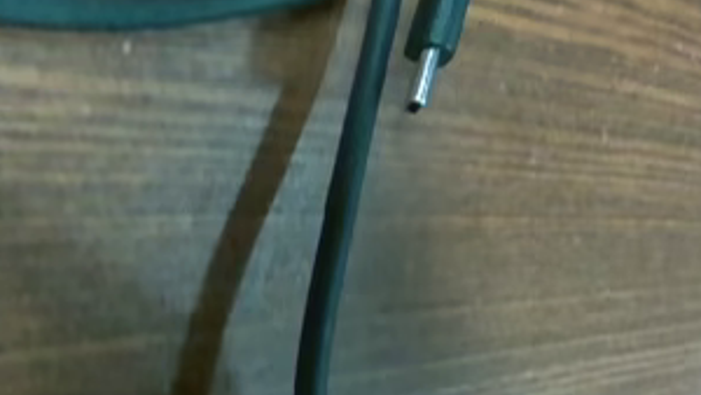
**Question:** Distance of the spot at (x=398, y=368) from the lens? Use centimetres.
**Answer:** 11.9 centimetres

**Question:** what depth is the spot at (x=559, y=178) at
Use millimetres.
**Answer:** 140 millimetres

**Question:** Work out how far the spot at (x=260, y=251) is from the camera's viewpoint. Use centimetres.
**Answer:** 10.1 centimetres

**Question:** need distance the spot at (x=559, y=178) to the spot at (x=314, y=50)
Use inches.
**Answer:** 2.3 inches

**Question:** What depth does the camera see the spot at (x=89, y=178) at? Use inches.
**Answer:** 3.4 inches

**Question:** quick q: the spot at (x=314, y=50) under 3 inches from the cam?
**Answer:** No

